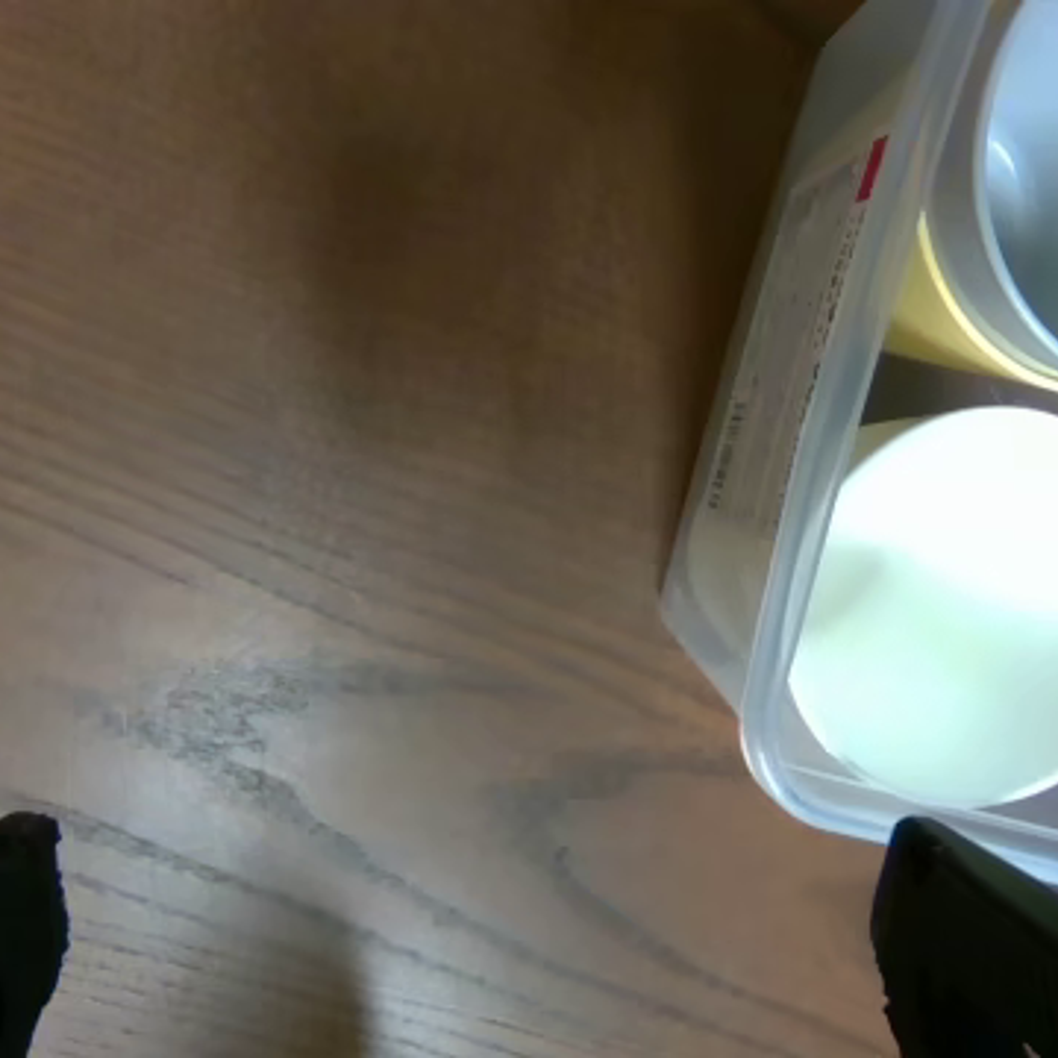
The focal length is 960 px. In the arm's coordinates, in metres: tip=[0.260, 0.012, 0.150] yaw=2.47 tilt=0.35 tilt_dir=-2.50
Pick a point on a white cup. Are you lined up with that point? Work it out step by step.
White cup: pixel (988, 627)
Going straight down, the gripper lands at: (395, 587)
Offset right in the image ≈ 0.121 m
Offset up in the image ≈ 0.002 m
Image right, in the arm's axes = (cos(yaw), sin(yaw)) = (cos(2.47), sin(2.47)) = (-0.783, 0.622)
Image up, in the arm's axes = (-sin(yaw), cos(yaw)) = (-0.622, -0.783)
Move = offset right * image right + offset up * image up = 0.121 * (-0.783, 0.622) + 0.002 * (-0.622, -0.783) = (-0.096, 0.074) m
Goal = tip + move = (0.260, 0.012) + (-0.096, 0.074) = (0.164, 0.086) m
Distance to move = sqrt((-0.096)^2 + 0.074^2) = 0.121 m
Lined up (within 0.02 m)? 0.121 >= 0.02, so no
